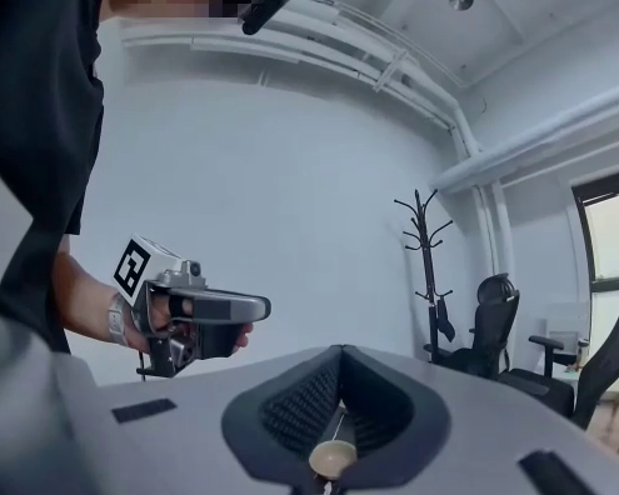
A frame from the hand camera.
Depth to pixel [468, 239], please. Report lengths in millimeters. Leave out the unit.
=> 1577
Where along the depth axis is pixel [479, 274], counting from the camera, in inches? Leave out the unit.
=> 56.6
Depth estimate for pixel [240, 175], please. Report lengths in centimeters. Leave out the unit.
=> 109.9
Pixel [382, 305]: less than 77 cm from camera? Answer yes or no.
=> No
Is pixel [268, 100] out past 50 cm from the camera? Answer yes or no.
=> Yes
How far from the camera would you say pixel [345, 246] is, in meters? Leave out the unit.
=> 1.209
